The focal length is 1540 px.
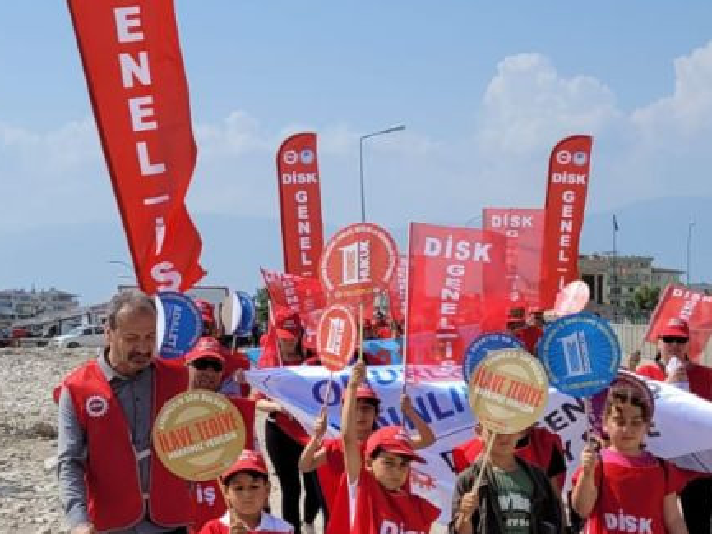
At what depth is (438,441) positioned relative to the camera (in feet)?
27.3

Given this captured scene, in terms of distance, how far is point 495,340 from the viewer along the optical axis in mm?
6494

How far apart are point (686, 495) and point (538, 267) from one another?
3.00 meters

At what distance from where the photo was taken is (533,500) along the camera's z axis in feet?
19.7

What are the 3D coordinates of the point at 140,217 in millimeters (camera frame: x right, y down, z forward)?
(-1139, -256, 8211)

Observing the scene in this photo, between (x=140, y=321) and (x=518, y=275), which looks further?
(x=518, y=275)

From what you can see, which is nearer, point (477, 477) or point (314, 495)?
point (477, 477)

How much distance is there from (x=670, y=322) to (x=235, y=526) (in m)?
4.42

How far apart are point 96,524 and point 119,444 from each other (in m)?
0.33

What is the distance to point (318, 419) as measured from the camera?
8967mm

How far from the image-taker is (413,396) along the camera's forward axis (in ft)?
27.0

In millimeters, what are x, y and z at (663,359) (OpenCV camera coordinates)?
(1913, 574, 9535)

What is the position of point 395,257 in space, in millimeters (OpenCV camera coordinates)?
(252, -58, 9833)

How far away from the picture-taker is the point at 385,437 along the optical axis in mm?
5844

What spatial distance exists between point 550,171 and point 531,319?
6.96m

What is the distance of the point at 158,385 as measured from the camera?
239 inches

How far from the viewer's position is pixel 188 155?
8473 mm

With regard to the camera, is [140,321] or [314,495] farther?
[314,495]

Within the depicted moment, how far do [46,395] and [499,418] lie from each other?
2792 cm

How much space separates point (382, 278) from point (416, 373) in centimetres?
178

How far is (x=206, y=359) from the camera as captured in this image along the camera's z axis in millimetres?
8067
